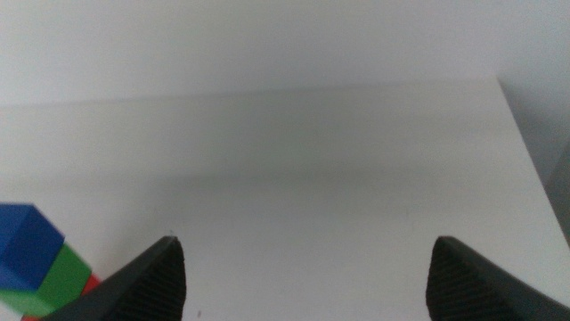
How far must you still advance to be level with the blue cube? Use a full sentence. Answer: To be level with the blue cube, the gripper must still advance 184 millimetres.
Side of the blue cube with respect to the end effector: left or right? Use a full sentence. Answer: Compared with the jaws, the blue cube is off to the left.
